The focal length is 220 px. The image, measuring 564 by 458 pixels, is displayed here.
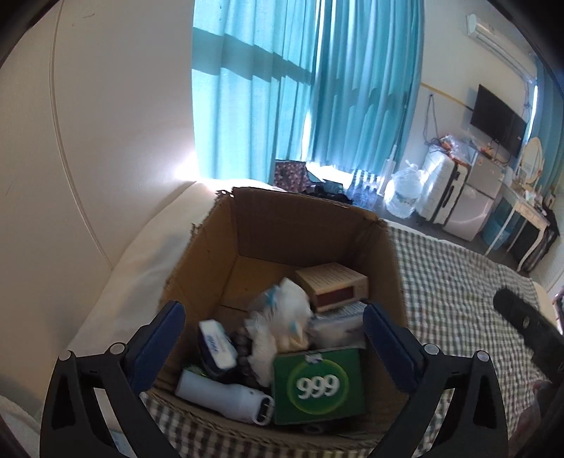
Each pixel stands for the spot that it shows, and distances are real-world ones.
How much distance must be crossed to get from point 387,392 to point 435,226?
1.893m

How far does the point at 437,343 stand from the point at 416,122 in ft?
6.040

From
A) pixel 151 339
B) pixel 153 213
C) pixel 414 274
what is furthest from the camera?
pixel 153 213

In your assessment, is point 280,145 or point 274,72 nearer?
point 274,72

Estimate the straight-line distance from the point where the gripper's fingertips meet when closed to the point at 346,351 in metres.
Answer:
0.119

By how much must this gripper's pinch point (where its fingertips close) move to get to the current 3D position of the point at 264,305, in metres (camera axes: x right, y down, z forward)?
(-0.010, 0.037, 0.105)

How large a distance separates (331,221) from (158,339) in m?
0.252

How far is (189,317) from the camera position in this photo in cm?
21.2

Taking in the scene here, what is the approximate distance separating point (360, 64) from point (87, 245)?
2055mm

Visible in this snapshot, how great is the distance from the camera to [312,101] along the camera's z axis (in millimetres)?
1558

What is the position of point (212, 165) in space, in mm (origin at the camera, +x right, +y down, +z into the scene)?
(-234, -291, 768)

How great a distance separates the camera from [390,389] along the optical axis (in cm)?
14.3

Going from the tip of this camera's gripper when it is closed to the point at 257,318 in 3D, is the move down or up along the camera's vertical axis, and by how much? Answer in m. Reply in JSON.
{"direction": "down", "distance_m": 0.044}

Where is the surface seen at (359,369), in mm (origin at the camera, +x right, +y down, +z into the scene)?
(84, 126, 174)

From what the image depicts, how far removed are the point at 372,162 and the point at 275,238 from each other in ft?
6.100

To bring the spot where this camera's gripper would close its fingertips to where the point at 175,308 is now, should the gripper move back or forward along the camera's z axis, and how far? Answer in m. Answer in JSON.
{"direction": "back", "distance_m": 0.039}

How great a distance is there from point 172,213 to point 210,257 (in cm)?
24.2

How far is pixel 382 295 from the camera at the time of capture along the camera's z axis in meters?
0.222

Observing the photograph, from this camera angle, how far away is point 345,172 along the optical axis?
1936 mm

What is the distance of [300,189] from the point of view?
1565mm

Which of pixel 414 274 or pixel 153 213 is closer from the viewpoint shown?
pixel 414 274

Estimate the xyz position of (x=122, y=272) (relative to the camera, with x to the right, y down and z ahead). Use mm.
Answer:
(-281, 57, 331)

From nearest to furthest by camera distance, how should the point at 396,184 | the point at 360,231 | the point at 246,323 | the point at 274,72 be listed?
the point at 246,323, the point at 360,231, the point at 274,72, the point at 396,184

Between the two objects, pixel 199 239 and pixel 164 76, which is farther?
pixel 164 76

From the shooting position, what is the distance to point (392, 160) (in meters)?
1.627

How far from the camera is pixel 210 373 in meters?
0.185

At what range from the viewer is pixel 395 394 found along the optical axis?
0.135 metres
